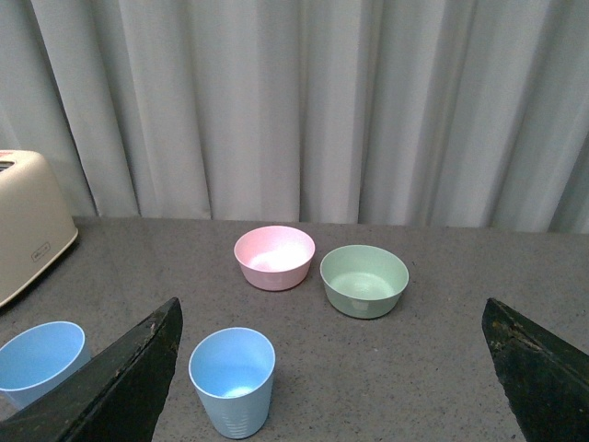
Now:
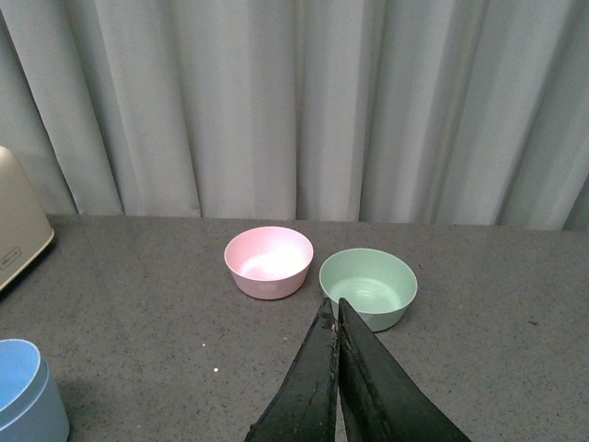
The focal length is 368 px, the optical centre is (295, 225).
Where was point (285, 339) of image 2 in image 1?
[289, 324]
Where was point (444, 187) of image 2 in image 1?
[437, 192]
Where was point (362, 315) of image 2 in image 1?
[357, 302]
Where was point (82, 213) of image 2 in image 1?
[102, 215]
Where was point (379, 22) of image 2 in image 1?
[375, 42]
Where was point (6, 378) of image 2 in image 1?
[49, 347]
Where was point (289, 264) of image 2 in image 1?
[293, 259]
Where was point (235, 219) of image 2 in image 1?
[242, 221]
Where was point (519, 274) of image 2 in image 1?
[505, 270]
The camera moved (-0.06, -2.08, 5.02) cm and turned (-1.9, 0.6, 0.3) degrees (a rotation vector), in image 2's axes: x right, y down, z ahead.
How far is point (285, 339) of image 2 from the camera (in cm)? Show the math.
Same point in image 1: (289, 324)
Lens distortion: small
Corrected for the turn = (289, 324) rotated by (1.9, -0.6, -0.3) degrees = (286, 311)
Disparity in y = 311 - 339 = -28 px
Pixels from centre = 311 - 225 = 86 px
Depth = (focal length × move down - pixels from centre × move ahead) / disparity = (368 × (-2.08) - 86 × 5.02) / (-28) = (-765.44 - 431.72) / (-28) = -1197.16 / (-28) = 42.8 cm
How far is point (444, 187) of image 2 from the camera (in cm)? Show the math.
Same point in image 1: (437, 192)
Lens distortion: small
Corrected for the turn = (437, 192) rotated by (1.9, -0.6, -0.3) degrees = (433, 179)
Disparity in x = 433 - 444 = -11 px
Pixels from centre = 433 - 295 = 138 px
Depth = (focal length × move right - pixels from centre × move ahead) / disparity = (368 × (-0.06) - 138 × 5.02) / (-11) = (-22.08 - 692.76) / (-11) = -714.84 / (-11) = 65.0 cm
